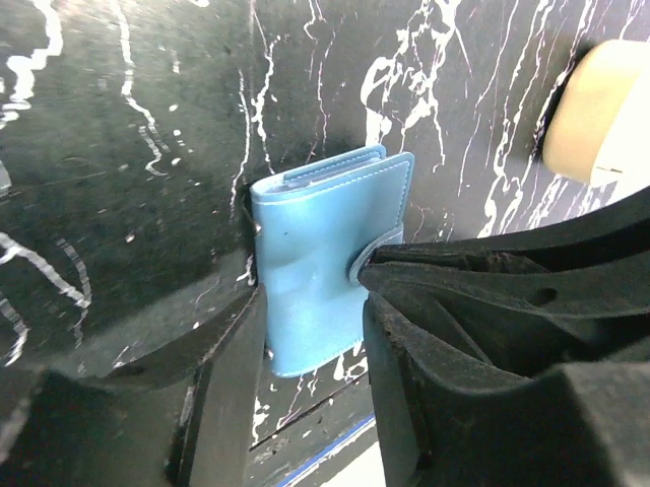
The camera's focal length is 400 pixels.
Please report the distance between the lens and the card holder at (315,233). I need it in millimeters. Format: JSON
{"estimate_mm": 161}
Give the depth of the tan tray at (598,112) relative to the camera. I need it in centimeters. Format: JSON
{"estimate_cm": 26.9}
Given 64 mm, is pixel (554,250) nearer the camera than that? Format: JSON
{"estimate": false}
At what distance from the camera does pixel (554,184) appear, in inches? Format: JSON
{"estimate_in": 14.9}
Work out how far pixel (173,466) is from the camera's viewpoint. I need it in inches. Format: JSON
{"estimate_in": 2.6}
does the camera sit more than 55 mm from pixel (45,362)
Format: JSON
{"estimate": true}
